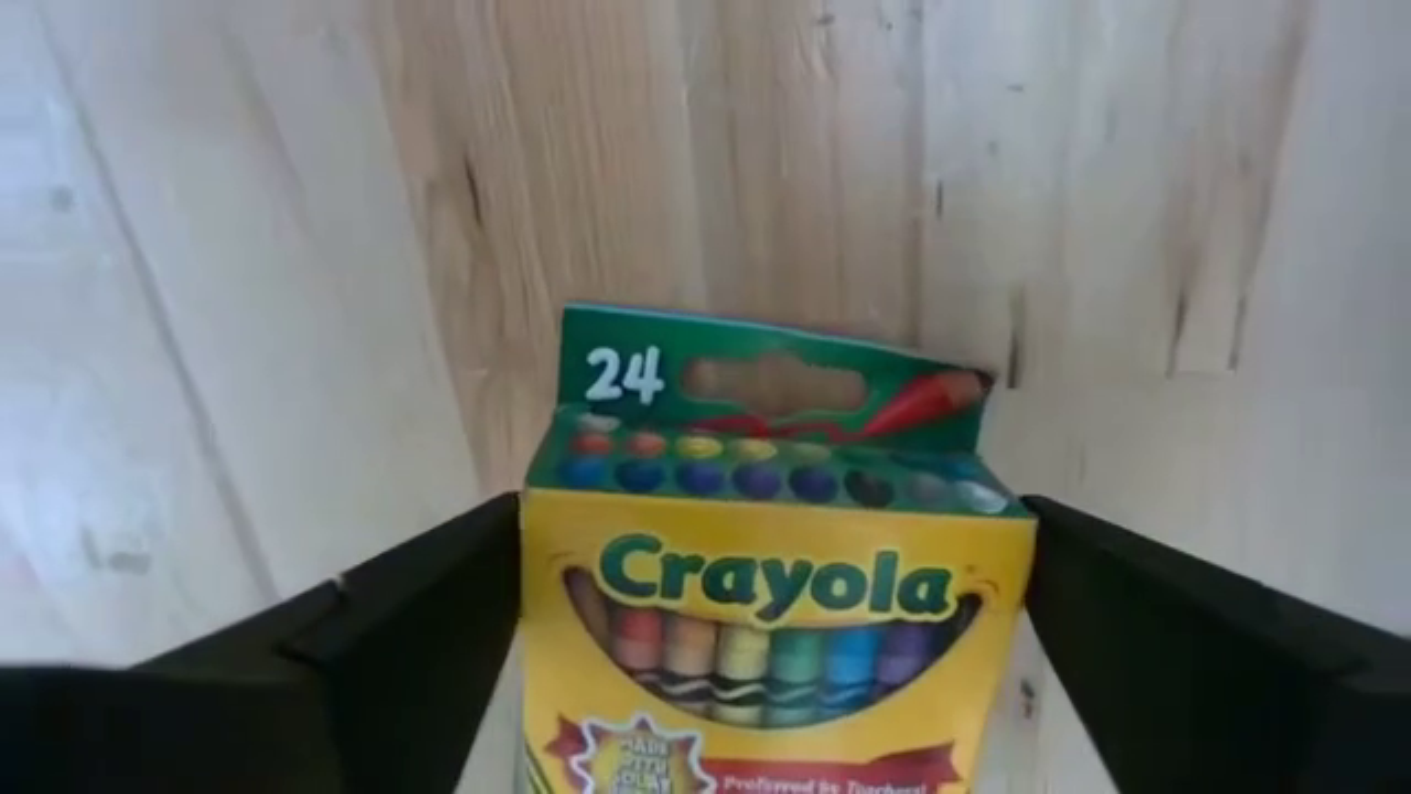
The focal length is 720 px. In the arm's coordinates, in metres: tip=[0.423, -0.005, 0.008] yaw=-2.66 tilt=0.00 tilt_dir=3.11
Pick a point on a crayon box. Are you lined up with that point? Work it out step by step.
Crayon box: pixel (777, 559)
Where the gripper would land: (776, 522)
Error right in the picture ≈ -0.002 m
Error up in the picture ≈ 0.005 m (measured parallel to the ground, though from here the point appears below the landing spot)
Picture right, in the arm's axes = (cos(yaw), sin(yaw)) = (cos(-2.66), sin(-2.66)) = (-0.886, -0.463)
Picture up, in the arm's axes = (-sin(yaw), cos(yaw)) = (0.463, -0.886)
Move = error right * picture right + error up * picture up = -0.002 * (-0.886, -0.463) + 0.005 * (0.463, -0.886) = (0.004, -0.004) m
New position = tip + move = (0.423, -0.005) + (0.004, -0.004) = (0.427, -0.009) m
Length of the move = sqrt(0.004^2 + (-0.004)^2) = 0.006 m
Lined up (within 0.02 m)? 0.006 < 0.02, so yes
